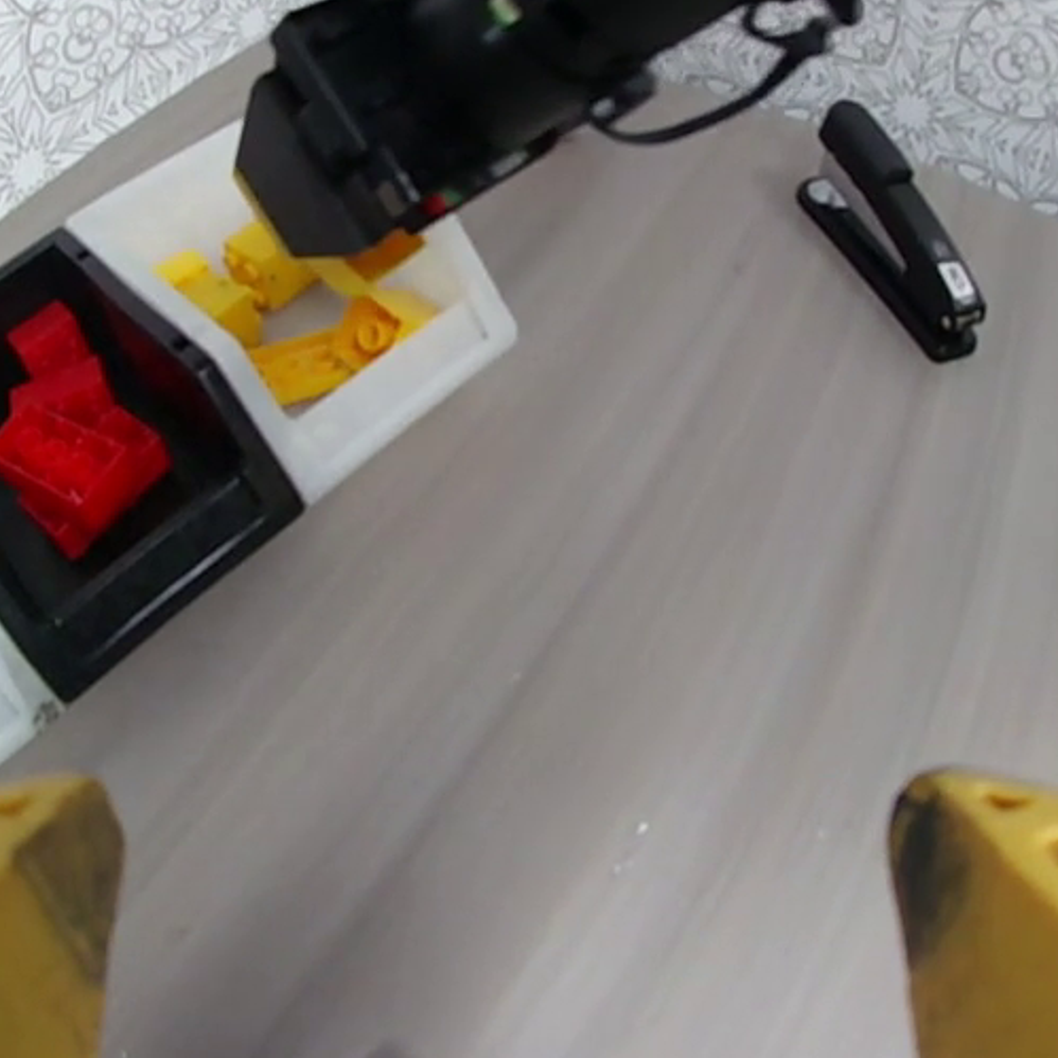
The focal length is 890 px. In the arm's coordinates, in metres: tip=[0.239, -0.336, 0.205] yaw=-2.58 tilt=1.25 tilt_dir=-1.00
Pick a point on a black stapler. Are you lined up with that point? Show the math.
Black stapler: pixel (897, 232)
Where the gripper would land, going straight down: (517, 998)
Gap right in the image ≈ 0.202 m
Gap up in the image ≈ 0.319 m
Image right, in the arm's axes = (cos(yaw), sin(yaw)) = (cos(-2.58), sin(-2.58)) = (-0.846, -0.533)
Image up, in the arm's axes = (-sin(yaw), cos(yaw)) = (0.533, -0.846)
Move = gap right * image right + gap up * image up = 0.202 * (-0.846, -0.533) + 0.319 * (0.533, -0.846) = (-0.001, -0.378) m
Goal = tip + move = (0.239, -0.336) + (-0.001, -0.378) = (0.238, -0.714) m
Length of the move = sqrt((-0.001)^2 + (-0.378)^2) = 0.378 m
Lined up (within 0.02 m)? 0.378 >= 0.02, so no
